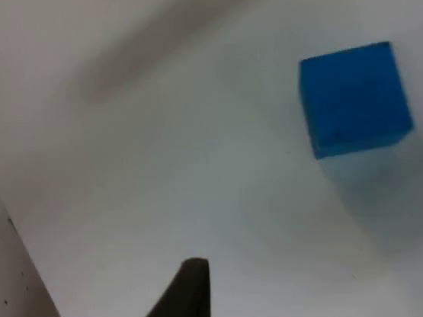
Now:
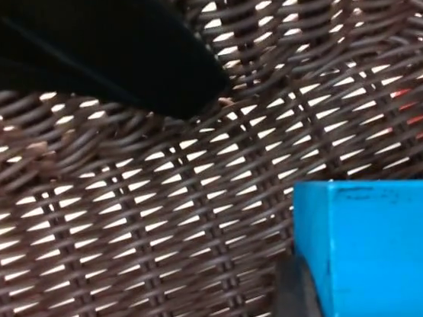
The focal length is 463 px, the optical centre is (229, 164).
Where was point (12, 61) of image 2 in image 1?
out of view
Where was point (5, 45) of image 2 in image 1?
out of view
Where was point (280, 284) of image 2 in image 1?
on the gripper
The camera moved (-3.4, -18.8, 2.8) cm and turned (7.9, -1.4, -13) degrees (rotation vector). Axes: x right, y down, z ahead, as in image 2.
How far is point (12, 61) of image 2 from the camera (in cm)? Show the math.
In image 1: out of view, so can't triangulate
Depth by eye ≈ 10.2 cm
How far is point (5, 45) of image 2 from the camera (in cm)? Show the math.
In image 1: out of view, so can't triangulate
Depth by eye ≈ 10.1 cm
